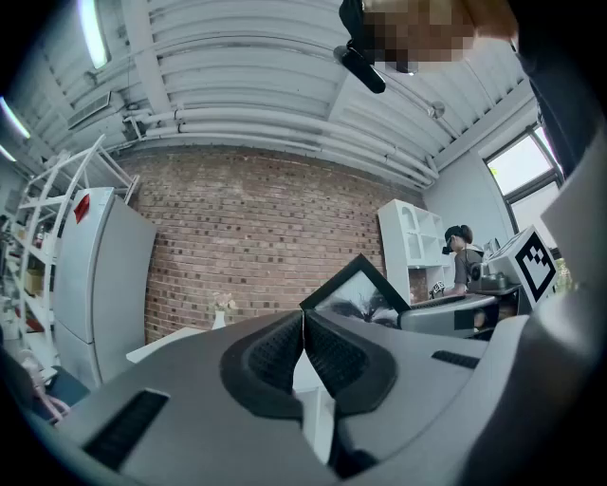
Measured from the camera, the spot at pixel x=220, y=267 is 1.031 meters away.
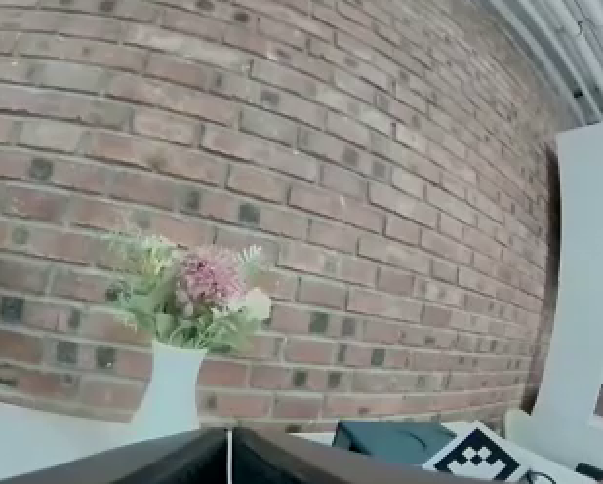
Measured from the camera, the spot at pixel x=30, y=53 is 0.358 meters away.
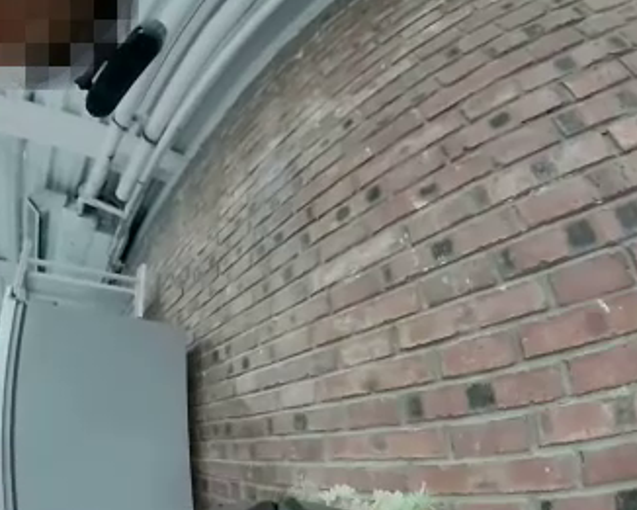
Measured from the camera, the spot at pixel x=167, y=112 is 1.321 meters away.
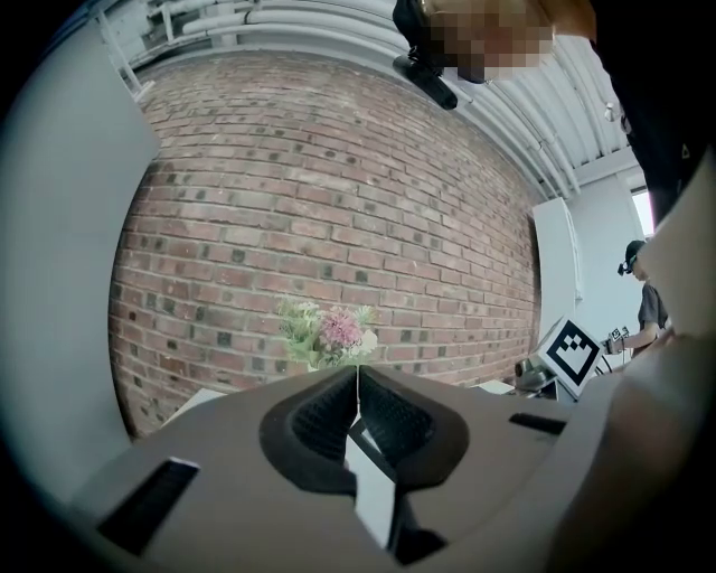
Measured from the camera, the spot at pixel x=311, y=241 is 0.486 meters away.
